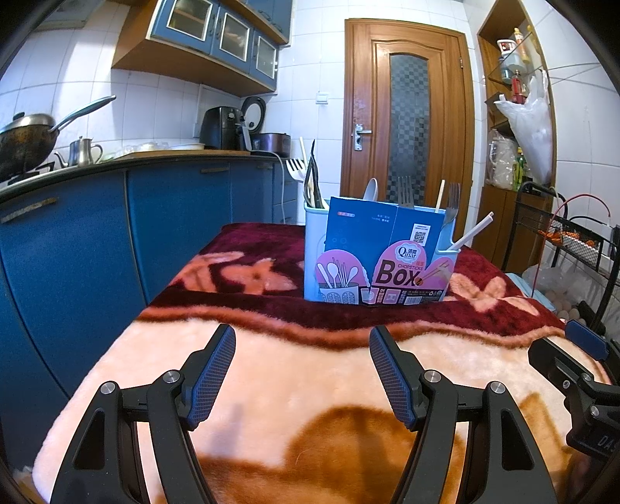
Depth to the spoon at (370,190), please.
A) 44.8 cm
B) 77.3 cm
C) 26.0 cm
C
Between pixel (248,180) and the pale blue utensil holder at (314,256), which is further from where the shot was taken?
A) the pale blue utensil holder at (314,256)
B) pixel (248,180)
B
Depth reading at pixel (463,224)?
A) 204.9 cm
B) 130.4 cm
B
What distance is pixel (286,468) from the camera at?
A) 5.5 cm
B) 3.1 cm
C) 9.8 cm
C
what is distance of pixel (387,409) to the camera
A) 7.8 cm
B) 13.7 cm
B
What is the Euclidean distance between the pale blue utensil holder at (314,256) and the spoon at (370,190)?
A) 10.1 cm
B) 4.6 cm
A
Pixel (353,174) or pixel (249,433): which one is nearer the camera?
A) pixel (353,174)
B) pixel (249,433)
B
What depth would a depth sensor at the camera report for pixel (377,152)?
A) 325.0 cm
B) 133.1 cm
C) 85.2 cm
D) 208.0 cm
B
